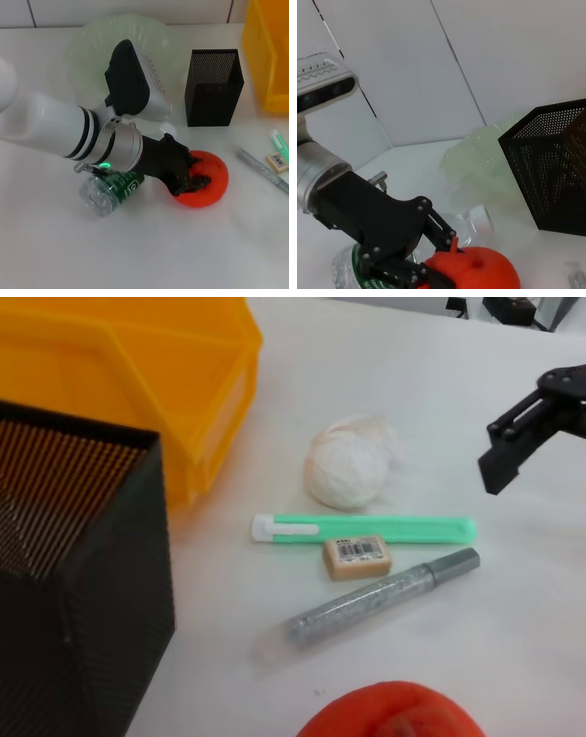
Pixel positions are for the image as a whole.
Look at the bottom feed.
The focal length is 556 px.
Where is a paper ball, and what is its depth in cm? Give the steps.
Location: (349, 465)
Endpoints: (351, 416), (351, 510)
Apparent span = 510 - 416 = 94 px
Real span ≈ 5.5 cm
Distance = focal length × real span / apparent span = 556 × 5.5 / 94 = 32.5 cm
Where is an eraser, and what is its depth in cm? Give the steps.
Location: (357, 558)
Endpoints: (324, 561), (390, 554)
Apparent span = √((390 - 324)² + (561 - 554)²) = 66 px
Real span ≈ 3.5 cm
Distance = focal length × real span / apparent span = 556 × 3.5 / 66 = 29.5 cm
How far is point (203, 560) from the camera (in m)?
0.301
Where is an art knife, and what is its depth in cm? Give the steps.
Location: (364, 527)
Endpoints: (251, 528), (476, 530)
Apparent span = √((476 - 251)² + (530 - 528)²) = 225 px
Real span ≈ 12.8 cm
Distance = focal length × real span / apparent span = 556 × 12.8 / 225 = 31.6 cm
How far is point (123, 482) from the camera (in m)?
0.177
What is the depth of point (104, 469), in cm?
21.0
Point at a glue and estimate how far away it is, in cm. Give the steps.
Location: (374, 599)
Endpoints: (377, 582), (388, 608)
Apparent span = √((388 - 377)² + (608 - 582)²) = 28 px
Real span ≈ 1.4 cm
Distance = focal length × real span / apparent span = 556 × 1.4 / 28 = 27.8 cm
